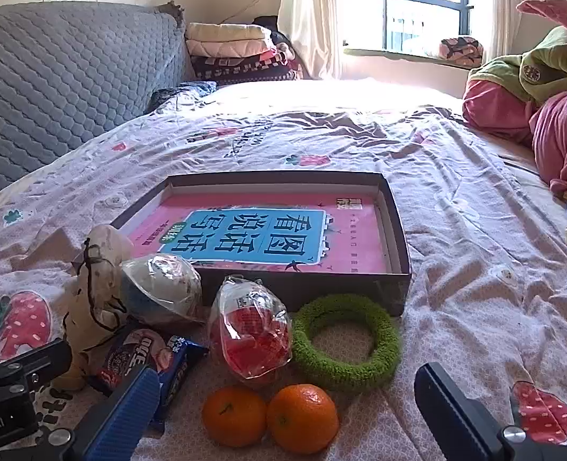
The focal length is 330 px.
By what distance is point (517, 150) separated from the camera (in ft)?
2.251

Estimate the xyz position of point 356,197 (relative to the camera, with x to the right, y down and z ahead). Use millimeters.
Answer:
(92, -43, 408)

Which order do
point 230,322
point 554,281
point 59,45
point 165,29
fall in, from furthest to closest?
1. point 165,29
2. point 59,45
3. point 554,281
4. point 230,322

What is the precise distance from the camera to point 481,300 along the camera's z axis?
24.5cm

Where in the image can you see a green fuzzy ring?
(346,342)

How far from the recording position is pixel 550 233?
0.319 metres

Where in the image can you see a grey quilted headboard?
[0,78]

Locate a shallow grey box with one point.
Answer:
(399, 243)

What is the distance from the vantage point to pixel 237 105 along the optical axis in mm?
987

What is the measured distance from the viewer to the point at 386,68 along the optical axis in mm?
2536

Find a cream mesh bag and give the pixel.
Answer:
(96,291)

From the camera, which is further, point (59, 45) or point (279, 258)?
point (59, 45)

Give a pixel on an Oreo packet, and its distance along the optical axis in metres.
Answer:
(149, 355), 0.187 metres

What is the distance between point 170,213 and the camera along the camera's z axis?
0.411 meters

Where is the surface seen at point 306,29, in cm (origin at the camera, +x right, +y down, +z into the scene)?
(17.5, -166.1, 230.8)

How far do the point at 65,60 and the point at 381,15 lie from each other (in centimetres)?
313.8

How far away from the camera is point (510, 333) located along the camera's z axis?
202 mm

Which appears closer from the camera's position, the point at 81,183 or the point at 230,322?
the point at 230,322

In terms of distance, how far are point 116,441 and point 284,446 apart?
0.107 meters

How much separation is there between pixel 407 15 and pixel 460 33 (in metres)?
0.618

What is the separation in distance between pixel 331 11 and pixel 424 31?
134.2cm

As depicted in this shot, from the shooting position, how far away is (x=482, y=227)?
0.353 m
